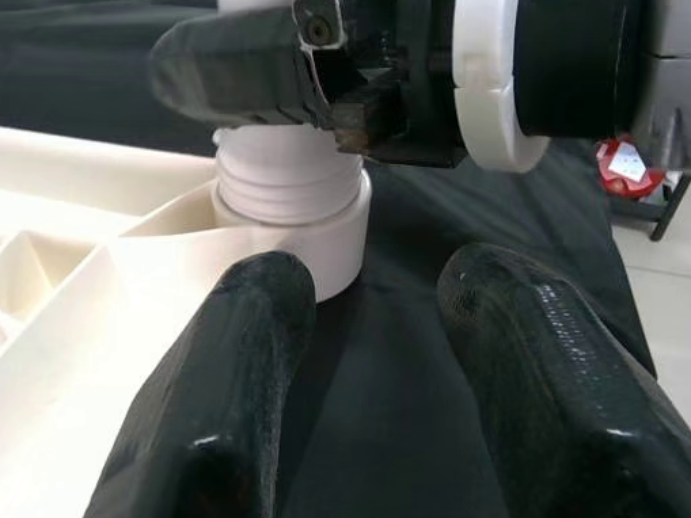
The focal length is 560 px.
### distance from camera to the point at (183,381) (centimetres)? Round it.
6 centimetres, roughly.

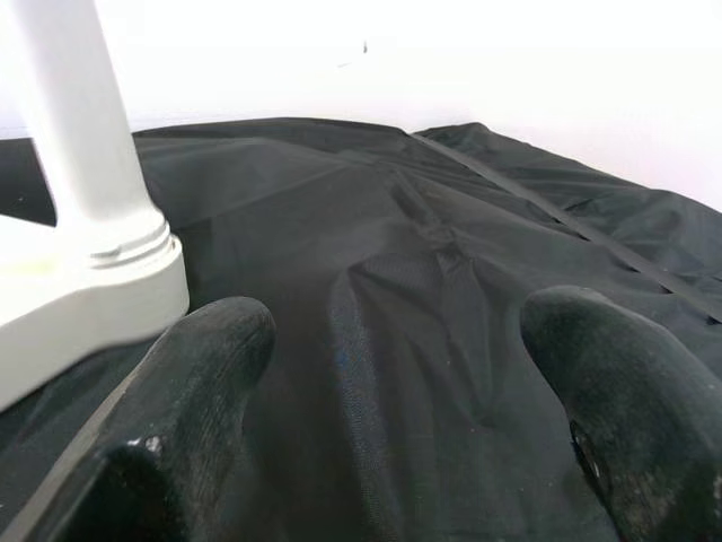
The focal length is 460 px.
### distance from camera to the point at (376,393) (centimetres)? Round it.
16 centimetres, roughly.

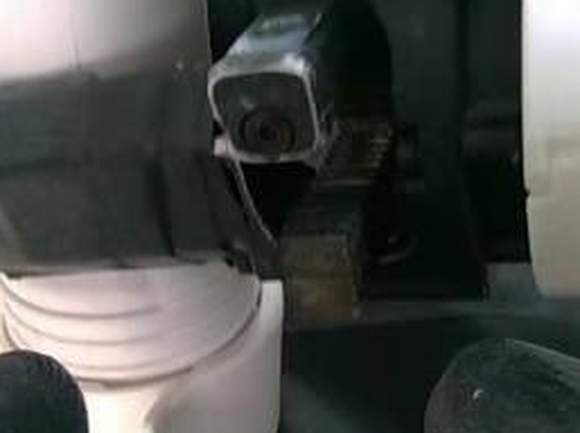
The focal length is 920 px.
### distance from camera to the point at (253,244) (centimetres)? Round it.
12 centimetres, roughly.

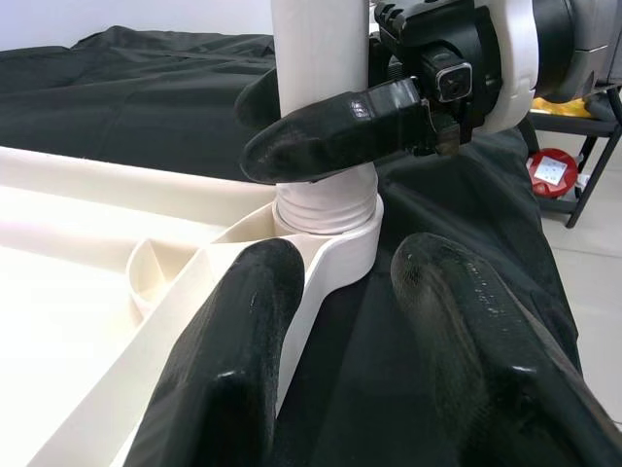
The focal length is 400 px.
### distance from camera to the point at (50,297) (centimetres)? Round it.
19 centimetres, roughly.

